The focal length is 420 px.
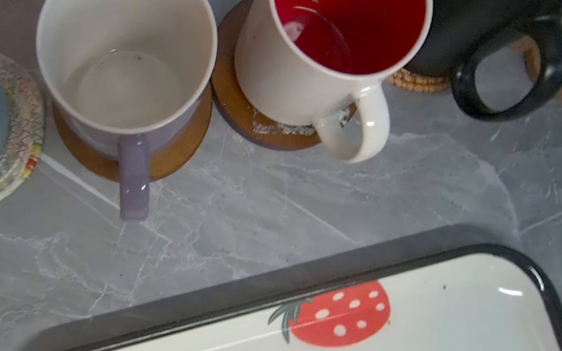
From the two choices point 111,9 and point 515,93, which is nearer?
point 111,9

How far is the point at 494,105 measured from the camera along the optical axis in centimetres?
36.8

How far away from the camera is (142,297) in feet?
0.849

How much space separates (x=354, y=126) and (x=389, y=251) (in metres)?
0.092

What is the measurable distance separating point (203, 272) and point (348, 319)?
0.321 feet

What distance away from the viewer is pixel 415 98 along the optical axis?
0.350m

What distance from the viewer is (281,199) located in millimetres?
303

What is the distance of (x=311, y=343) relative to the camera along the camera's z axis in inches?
11.33

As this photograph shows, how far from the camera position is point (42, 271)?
0.240 m

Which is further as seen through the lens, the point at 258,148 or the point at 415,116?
the point at 415,116

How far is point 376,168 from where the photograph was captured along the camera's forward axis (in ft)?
1.080

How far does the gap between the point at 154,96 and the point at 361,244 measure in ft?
0.552

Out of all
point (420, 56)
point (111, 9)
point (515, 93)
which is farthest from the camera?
point (515, 93)

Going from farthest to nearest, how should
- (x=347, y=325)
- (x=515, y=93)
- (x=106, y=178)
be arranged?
1. (x=515, y=93)
2. (x=347, y=325)
3. (x=106, y=178)

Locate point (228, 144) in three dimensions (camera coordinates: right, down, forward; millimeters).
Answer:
(-38, -21, 298)

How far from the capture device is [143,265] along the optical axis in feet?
0.862

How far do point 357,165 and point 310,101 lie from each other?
0.284ft

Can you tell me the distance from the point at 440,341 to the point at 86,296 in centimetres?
23.2

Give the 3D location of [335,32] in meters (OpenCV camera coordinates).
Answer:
(0.032, -0.090, 0.311)

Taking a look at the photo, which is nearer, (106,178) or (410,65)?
(106,178)

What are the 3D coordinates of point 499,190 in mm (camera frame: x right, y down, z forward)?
(142, 10, 356)

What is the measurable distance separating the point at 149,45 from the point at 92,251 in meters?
0.132

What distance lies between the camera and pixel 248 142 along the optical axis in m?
0.302
